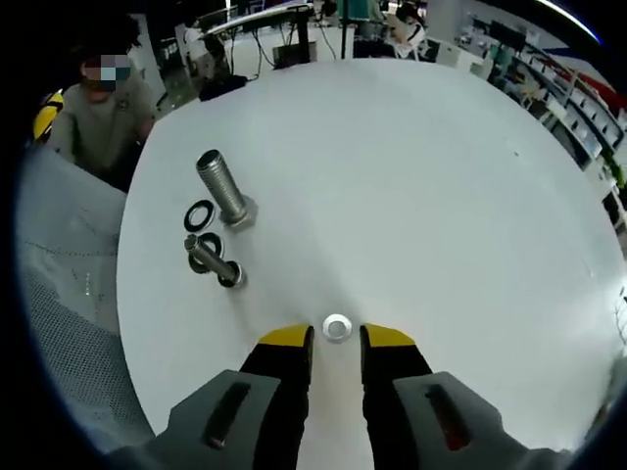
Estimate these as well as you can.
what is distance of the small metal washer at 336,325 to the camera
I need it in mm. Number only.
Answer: 122
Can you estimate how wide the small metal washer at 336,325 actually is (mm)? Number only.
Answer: 18
